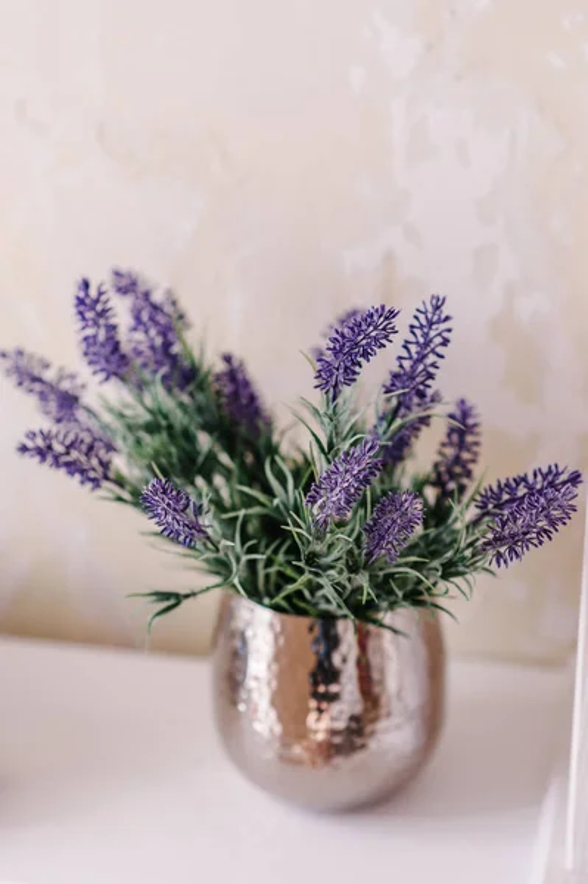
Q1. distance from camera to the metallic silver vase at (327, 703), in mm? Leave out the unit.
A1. 766

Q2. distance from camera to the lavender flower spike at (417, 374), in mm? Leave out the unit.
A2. 733

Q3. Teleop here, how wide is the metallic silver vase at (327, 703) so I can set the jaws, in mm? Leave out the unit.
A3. 114

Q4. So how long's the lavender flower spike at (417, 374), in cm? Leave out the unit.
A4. 8.2

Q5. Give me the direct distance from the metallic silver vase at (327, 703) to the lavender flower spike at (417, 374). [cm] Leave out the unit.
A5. 17.1

